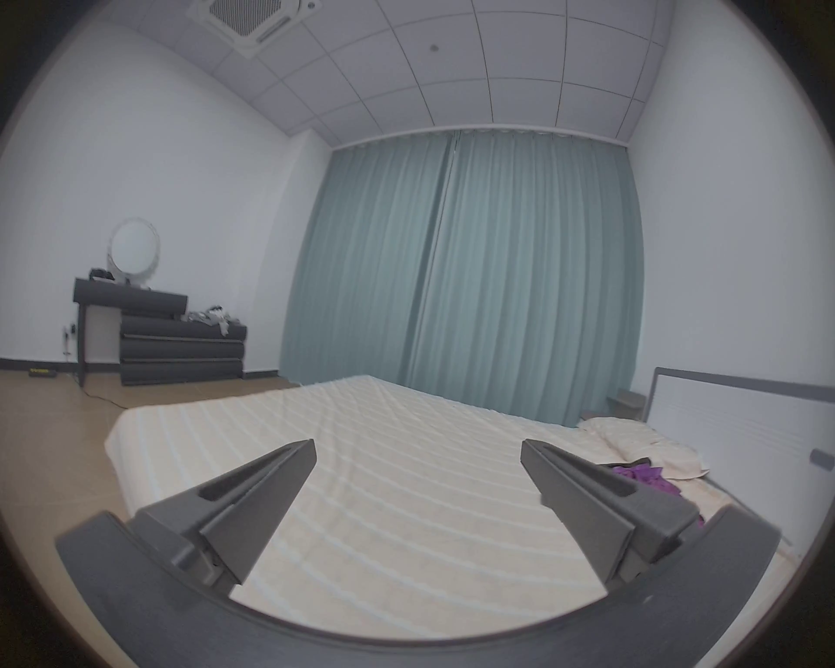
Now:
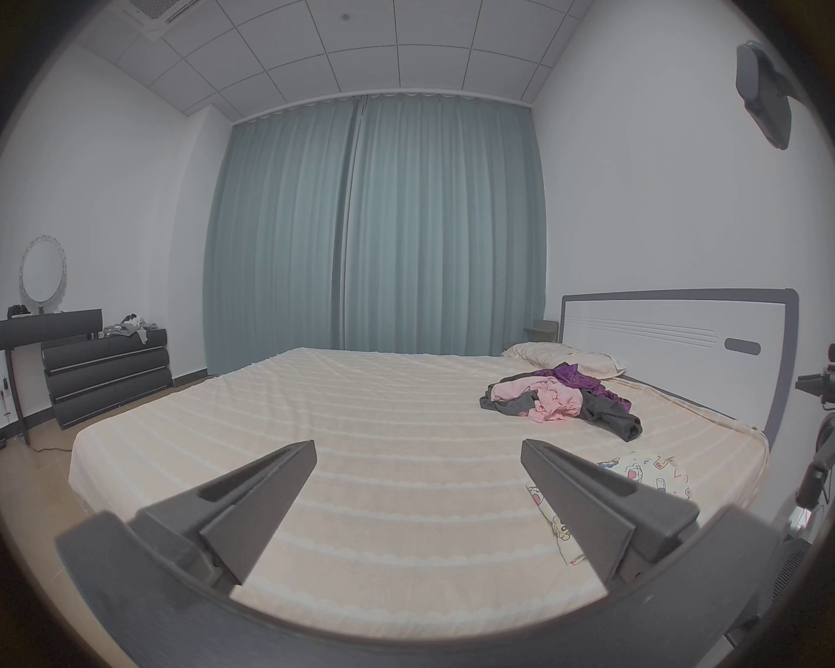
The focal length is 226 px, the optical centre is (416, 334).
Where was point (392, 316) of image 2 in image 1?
[465, 361]
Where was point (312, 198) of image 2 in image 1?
[402, 231]
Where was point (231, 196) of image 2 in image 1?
[326, 218]
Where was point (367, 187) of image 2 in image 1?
[456, 225]
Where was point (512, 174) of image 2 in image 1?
[609, 220]
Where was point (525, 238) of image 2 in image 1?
[620, 294]
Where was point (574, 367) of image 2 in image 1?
[658, 470]
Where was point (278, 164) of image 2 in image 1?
[372, 193]
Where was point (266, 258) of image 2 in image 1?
[351, 283]
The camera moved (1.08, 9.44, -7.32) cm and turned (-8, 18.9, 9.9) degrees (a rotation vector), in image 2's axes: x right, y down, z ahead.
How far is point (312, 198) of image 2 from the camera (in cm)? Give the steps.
Same point in image 1: (402, 231)
Lens distortion: too large to triangulate
Depth ≈ 167.9 cm
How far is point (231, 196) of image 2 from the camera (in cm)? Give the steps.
Same point in image 1: (326, 218)
Lens distortion: too large to triangulate
Depth ≈ 166.4 cm
